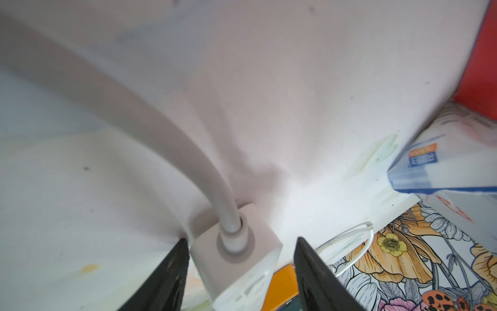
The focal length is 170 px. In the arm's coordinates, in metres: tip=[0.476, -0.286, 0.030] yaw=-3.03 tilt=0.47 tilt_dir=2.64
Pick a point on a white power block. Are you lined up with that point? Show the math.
White power block: at (235, 276)
Going straight down, the gripper lands at: (243, 249)
Gap right in the picture ~ -0.009 m
Gap up in the picture ~ 0.016 m (measured in the arm's xy plane; from this camera angle, the point appears below the landing spot)
Picture right, in the arm's axes = (cos(yaw), sin(yaw)) = (cos(-3.03), sin(-3.03)) = (-0.994, -0.111)
Picture up, in the arm's axes = (-sin(yaw), cos(yaw)) = (0.111, -0.994)
Move = gap right * picture right + gap up * picture up = -0.009 * (-0.994, -0.111) + 0.016 * (0.111, -0.994) = (0.011, -0.015) m
Target = tip + move = (0.476, -0.286) + (0.011, -0.015) = (0.487, -0.301) m
Distance to move = sqrt(0.011**2 + (-0.015)**2) = 0.019 m
Lined up (within 0.02 m)? 0.019 < 0.02, so yes
